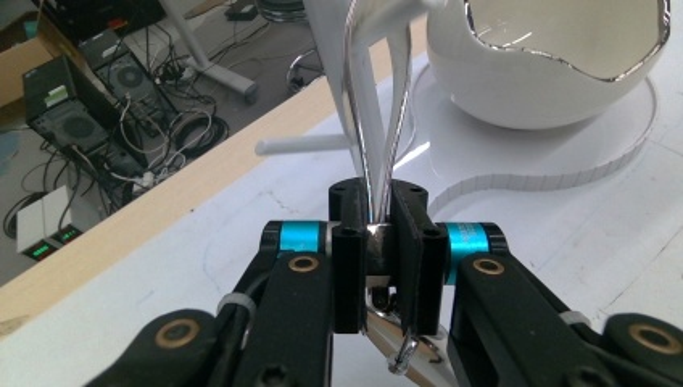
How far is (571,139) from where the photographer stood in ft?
0.763

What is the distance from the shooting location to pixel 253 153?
0.342 m

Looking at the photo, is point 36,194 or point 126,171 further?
point 36,194

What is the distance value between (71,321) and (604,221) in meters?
0.363

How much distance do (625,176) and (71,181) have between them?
5.765 ft

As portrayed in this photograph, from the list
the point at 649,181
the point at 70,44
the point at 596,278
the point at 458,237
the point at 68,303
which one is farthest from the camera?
the point at 70,44

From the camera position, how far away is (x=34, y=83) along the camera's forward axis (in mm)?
1224

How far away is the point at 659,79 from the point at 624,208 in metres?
0.129

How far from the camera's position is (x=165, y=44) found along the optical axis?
1.966m

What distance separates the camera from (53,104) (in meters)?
1.099

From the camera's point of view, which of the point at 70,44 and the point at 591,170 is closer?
the point at 591,170

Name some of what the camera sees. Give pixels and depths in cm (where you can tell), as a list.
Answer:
- silver key ring (371, 121)
- post (335, 49)
- short side peg (302, 145): 15.8 cm

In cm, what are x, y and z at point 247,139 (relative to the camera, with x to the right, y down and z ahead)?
(-9.7, -5.5, 35.7)

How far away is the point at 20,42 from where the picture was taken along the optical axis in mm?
1689

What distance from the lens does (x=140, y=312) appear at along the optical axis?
24.2 centimetres

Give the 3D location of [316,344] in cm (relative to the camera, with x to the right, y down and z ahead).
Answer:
(-0.4, 2.2, 5.1)

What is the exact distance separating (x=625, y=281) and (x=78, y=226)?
131.6 cm

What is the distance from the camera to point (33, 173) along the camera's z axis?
150.9cm
